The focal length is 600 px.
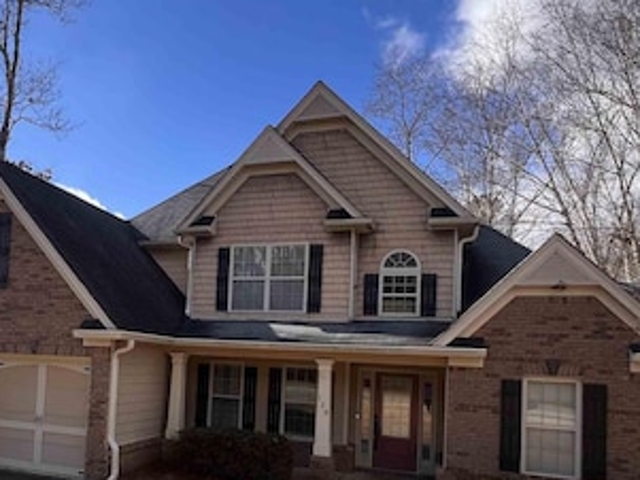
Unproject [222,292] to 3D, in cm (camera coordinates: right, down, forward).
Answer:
(-230, 124, 1371)

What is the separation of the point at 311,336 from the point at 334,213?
2.83 metres

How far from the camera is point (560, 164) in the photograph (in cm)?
2628

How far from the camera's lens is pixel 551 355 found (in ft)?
35.7

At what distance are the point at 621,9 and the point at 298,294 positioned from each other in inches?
712

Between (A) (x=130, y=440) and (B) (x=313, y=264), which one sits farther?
(B) (x=313, y=264)

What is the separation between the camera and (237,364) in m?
13.6

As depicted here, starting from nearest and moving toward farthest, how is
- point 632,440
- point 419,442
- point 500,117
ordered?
point 632,440 → point 419,442 → point 500,117

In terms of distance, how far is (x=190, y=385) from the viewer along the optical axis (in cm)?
1345

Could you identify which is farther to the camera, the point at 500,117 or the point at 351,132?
the point at 500,117

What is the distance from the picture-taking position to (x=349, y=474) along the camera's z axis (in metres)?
12.6

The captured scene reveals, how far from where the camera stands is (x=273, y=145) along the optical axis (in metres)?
13.9

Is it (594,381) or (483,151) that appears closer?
(594,381)

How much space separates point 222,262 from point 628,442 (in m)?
8.54

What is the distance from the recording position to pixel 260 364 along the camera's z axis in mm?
13535

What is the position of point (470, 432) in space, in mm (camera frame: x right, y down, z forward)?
(2630, 3470, 10859)

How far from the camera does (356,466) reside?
1321cm

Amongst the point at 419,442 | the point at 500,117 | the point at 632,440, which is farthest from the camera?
the point at 500,117

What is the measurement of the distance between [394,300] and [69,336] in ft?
22.5

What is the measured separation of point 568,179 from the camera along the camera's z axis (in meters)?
26.2

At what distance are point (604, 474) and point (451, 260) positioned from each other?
197 inches

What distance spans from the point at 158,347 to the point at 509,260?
8.22 metres

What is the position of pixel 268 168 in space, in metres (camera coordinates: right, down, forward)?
(-1.24, -1.54, 14.03)
